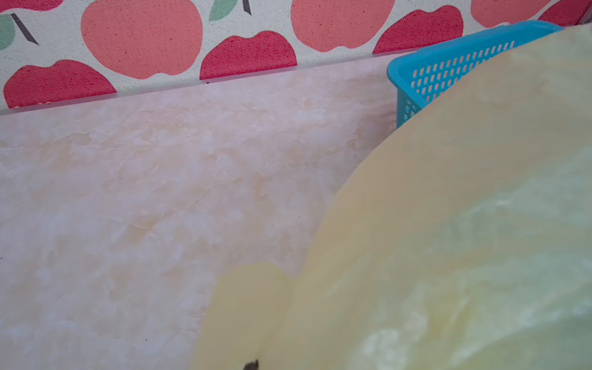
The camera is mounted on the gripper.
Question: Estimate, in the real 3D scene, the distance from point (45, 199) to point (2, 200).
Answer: approx. 5.8 cm

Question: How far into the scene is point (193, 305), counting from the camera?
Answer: approx. 32.4 cm

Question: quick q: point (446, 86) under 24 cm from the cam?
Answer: no

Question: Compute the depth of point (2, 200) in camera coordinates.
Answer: approx. 38.1 cm

